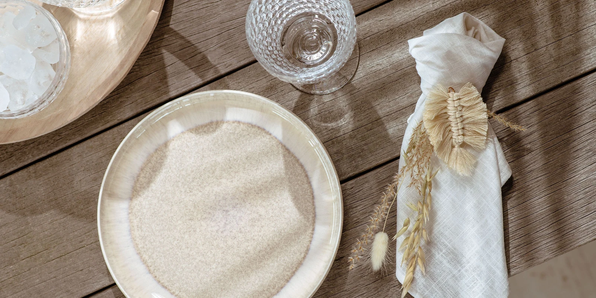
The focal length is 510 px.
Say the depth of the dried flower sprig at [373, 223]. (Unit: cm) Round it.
Maybe 50 centimetres.

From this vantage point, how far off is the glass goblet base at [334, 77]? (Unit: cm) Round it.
About 53 centimetres from the camera.

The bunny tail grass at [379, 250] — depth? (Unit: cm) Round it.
About 50 centimetres.

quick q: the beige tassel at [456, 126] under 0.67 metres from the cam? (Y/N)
Y

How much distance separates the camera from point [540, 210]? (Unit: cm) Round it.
It's 52 centimetres away.

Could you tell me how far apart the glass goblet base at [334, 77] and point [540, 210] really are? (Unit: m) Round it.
My estimate is 0.25 metres.

